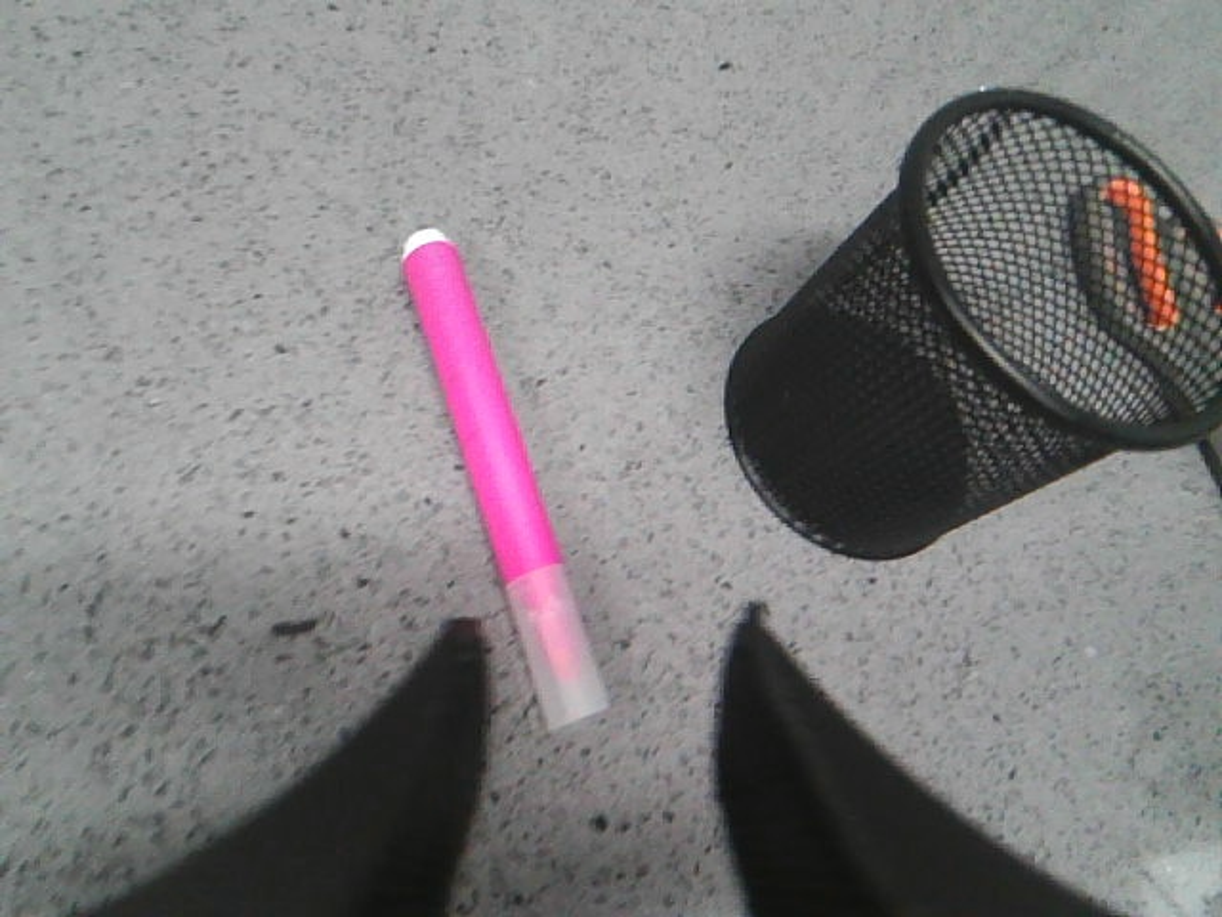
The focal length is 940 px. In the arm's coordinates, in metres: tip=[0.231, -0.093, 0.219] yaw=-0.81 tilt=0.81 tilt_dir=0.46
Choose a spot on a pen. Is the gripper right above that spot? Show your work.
Pen: at (489, 467)
Going straight down, the gripper lands at: (443, 749)
Error right in the picture ≈ 0.004 m
Error up in the picture ≈ 0.065 m
Picture right, in the arm's axes = (cos(yaw), sin(yaw)) = (cos(-0.81), sin(-0.81)) = (0.689, -0.724)
Picture up, in the arm's axes = (-sin(yaw), cos(yaw)) = (0.724, 0.689)
Move = error right * picture right + error up * picture up = 0.004 * (0.689, -0.724) + 0.065 * (0.724, 0.689) = (0.050, 0.042) m
New position = tip + move = (0.231, -0.093) + (0.050, 0.042) = (0.281, -0.051) m
Length of the move = sqrt(0.050^2 + 0.042^2) = 0.065 m
Lined up (within 0.02 m)? 0.065 >= 0.02, so no
